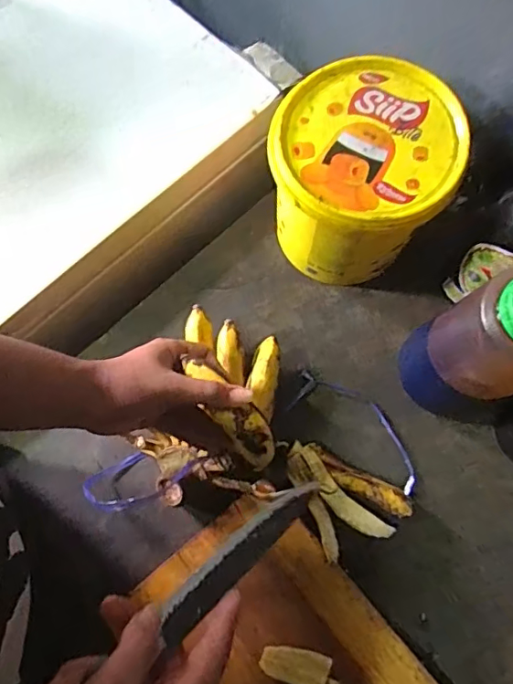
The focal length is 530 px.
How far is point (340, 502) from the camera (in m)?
0.50
